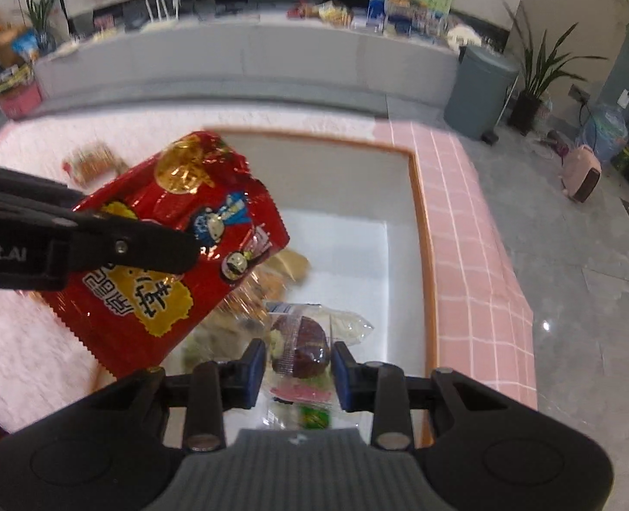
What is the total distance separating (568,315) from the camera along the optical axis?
80.8 cm

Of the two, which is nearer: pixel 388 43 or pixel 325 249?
pixel 325 249

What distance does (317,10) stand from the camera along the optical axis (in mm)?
1208

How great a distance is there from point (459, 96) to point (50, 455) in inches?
59.53

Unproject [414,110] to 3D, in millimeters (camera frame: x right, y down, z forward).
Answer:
(455, -658, 1322)

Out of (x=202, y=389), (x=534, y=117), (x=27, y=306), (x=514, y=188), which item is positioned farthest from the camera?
(x=534, y=117)

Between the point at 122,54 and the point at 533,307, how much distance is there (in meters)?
2.110

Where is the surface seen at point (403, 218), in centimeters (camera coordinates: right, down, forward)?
(8.5, -3.6, 30.2)

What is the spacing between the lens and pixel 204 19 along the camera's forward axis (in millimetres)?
1199

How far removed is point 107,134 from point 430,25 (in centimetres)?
140.5

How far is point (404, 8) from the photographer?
1.097 metres

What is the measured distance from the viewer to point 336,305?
0.321 meters

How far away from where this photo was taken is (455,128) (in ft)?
4.164

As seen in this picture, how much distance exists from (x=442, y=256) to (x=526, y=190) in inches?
41.76

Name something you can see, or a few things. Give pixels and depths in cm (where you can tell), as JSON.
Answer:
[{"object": "box", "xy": [423, 249], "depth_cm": 24.0}, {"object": "cracker pack", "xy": [91, 159], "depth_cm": 38.2}, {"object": "clear-wrapped brown pastry", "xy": [304, 343]}]

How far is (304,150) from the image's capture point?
0.305 metres

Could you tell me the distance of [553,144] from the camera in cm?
134.5

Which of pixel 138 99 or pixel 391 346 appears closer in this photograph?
pixel 391 346
